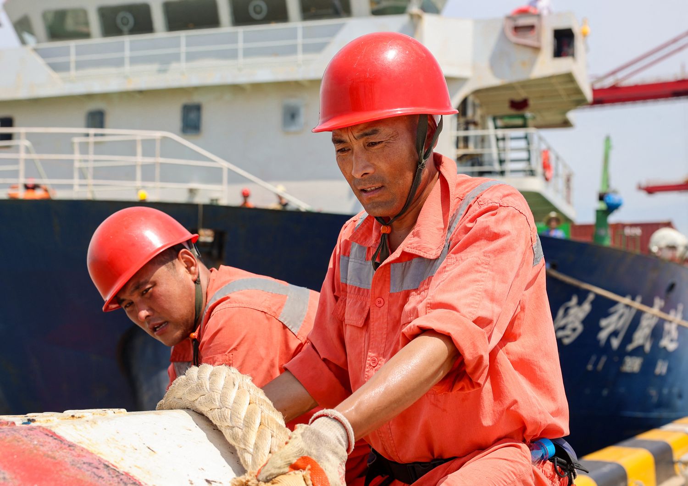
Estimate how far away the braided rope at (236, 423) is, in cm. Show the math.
Endpoints: (177, 377), (281, 447)
Actual size ≈ 28.3 cm
Size in the image = √((281 - 177)² + (447 - 377)²) = 125 px
Focal length ≈ 760 px
Depth = focal length × actual size / size in the image = 760 × 28.3 / 125 = 172.1 cm
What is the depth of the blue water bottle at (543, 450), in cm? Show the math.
Endpoints: (530, 453), (555, 446)
Actual size ≈ 6.4 cm
Size in the image = √((555 - 530)² + (453 - 446)²) = 26 px
Depth = focal length × actual size / size in the image = 760 × 6.4 / 26 = 187.1 cm
